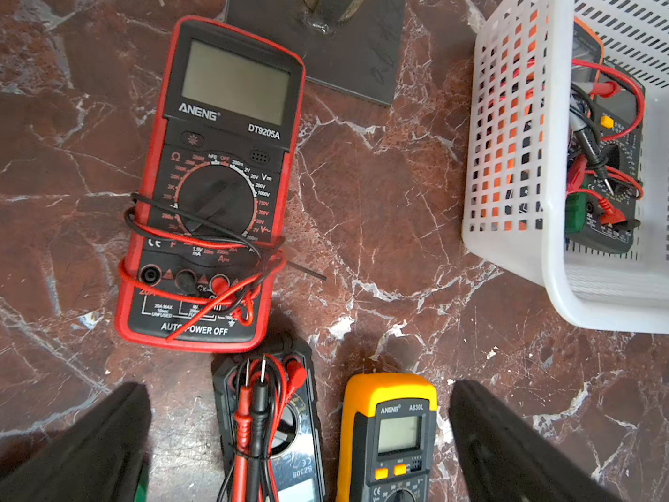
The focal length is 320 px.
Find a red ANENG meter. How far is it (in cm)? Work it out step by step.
Position in the image: (202, 264)
Endpoints: (194, 350), (228, 25)
Span in the image = sqrt((228 - 194)^2 + (350 - 25)^2) = 327 px
Actual span ≈ 18.5 cm
Depth = focal length * actual span / span in the image = 320 * 18.5 / 327 = 18.1 cm
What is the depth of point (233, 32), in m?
0.20
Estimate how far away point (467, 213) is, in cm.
27.1
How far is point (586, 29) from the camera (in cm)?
26.6
